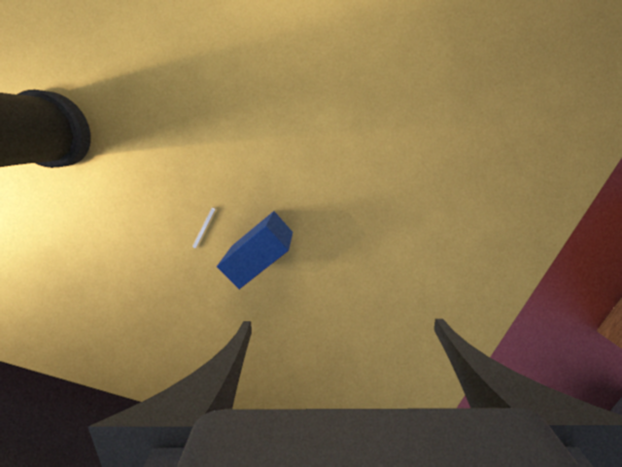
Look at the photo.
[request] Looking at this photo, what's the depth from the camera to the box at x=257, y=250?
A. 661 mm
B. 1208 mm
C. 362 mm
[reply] C.
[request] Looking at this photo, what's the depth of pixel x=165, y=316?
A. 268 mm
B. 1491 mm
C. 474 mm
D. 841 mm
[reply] C.
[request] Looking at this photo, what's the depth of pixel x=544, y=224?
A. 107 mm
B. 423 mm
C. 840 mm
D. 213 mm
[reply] B.
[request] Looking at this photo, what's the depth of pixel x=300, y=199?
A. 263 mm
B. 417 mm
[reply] B.
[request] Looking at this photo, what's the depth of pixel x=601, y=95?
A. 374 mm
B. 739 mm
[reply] A.
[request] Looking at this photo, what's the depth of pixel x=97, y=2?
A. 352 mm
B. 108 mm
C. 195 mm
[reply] A.
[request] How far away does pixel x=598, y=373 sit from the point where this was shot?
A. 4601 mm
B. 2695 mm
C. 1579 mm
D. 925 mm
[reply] C.
